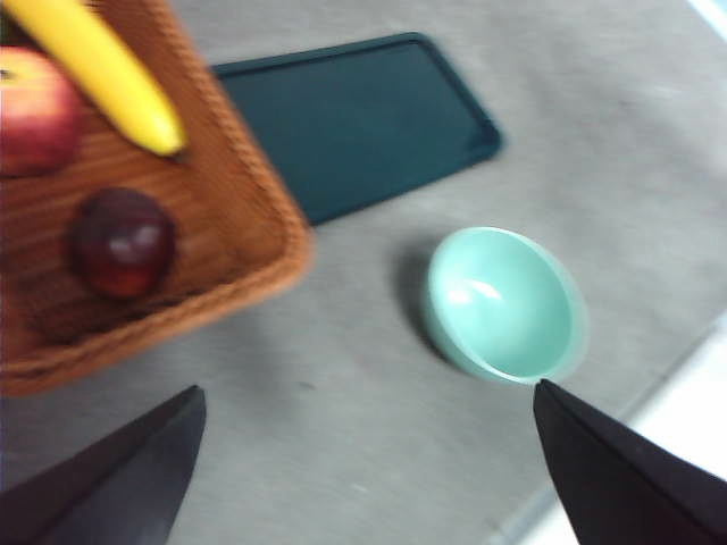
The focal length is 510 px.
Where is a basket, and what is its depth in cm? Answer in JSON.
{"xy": [233, 244], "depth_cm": 36.4}
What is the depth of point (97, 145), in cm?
36.4
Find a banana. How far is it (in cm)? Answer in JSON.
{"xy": [95, 68], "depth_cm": 33.8}
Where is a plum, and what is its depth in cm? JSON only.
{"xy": [124, 242], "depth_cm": 28.6}
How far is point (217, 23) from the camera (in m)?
0.468
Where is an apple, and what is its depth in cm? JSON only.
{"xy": [33, 110], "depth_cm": 29.2}
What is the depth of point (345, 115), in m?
0.470
